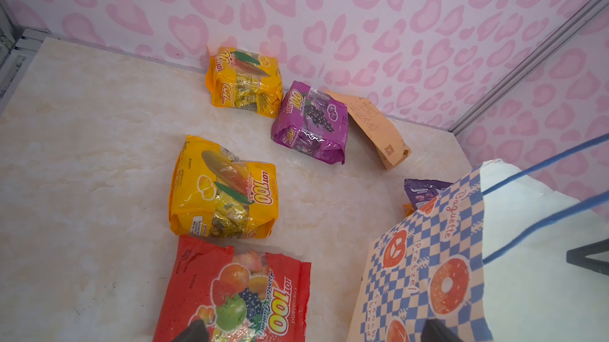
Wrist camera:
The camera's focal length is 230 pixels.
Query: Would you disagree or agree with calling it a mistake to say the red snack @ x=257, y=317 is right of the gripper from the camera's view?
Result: agree
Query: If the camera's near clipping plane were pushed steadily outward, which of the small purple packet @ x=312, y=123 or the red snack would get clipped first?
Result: the red snack
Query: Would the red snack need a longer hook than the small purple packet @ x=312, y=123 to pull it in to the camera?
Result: no
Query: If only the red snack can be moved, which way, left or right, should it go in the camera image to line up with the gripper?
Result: right
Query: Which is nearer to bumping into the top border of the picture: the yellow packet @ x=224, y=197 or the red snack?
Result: the yellow packet
